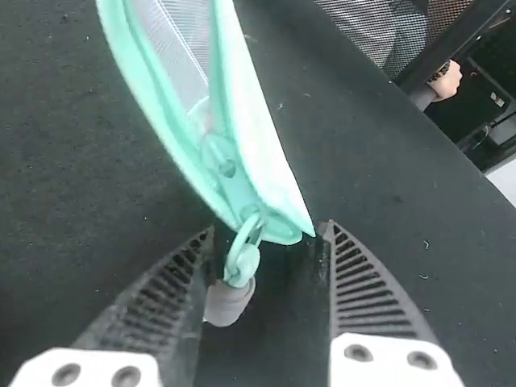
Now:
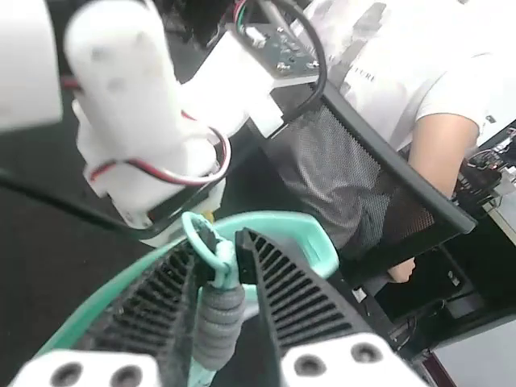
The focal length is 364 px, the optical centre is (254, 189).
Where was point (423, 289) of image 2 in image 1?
[464, 120]
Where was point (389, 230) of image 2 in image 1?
[434, 21]
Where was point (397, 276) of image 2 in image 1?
[443, 91]
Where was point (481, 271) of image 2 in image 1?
out of view
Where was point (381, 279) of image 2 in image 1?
[426, 95]
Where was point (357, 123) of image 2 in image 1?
out of view
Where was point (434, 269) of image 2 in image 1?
[474, 97]
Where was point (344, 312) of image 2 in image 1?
on the gripper
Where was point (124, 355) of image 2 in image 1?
on the gripper
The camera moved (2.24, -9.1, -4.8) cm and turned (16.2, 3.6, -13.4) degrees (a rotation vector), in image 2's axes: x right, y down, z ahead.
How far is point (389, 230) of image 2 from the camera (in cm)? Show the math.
Same point in image 1: (434, 21)
Lens distortion: small
With the camera's turn undone = (434, 21) rotated by (-16.2, -3.6, 13.4) degrees = (415, 174)
Shift in y = 174 - 230 = -56 px
Pixels from centre = 174 - 189 = -15 px
Depth = (focal length · move down - pixels from centre · move ahead) / shift = (364 · (-9.1) - (-15) · (-4.8)) / (-56) = (-3312.4 - 72) / (-56) = -3384.4 / (-56) = 60.4 cm
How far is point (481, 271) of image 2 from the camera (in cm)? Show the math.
Same point in image 1: out of view, so can't triangulate
Depth ≈ 150.8 cm
